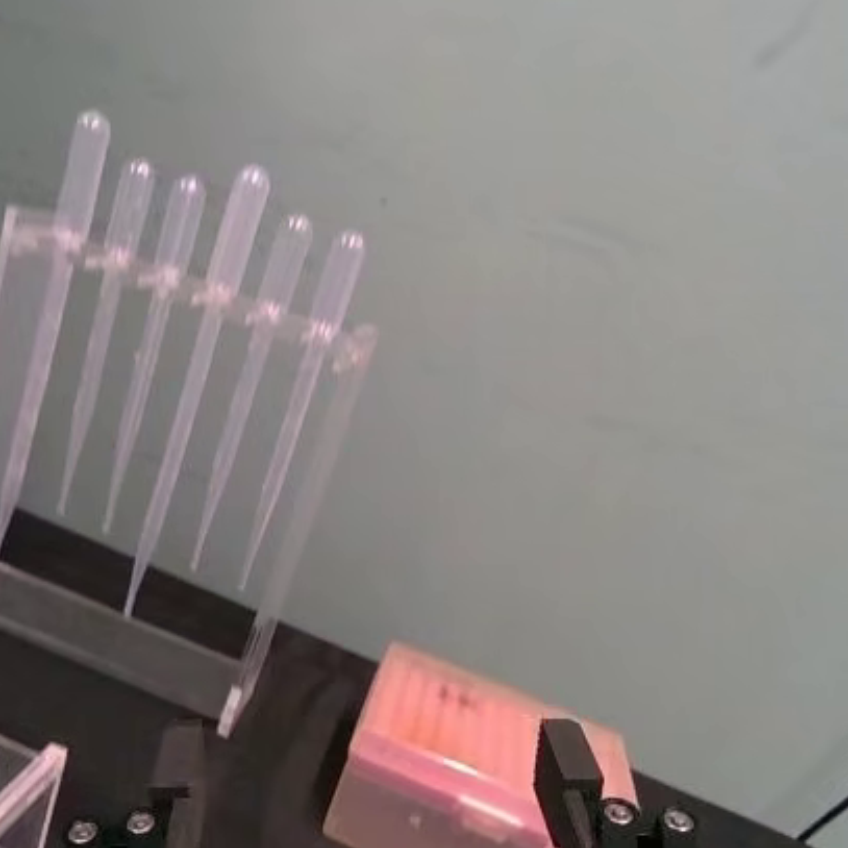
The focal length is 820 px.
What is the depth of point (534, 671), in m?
0.77
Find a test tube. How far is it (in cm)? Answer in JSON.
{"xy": [248, 196], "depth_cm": 32.2}
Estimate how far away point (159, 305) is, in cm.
34.2
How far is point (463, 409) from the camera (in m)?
0.72
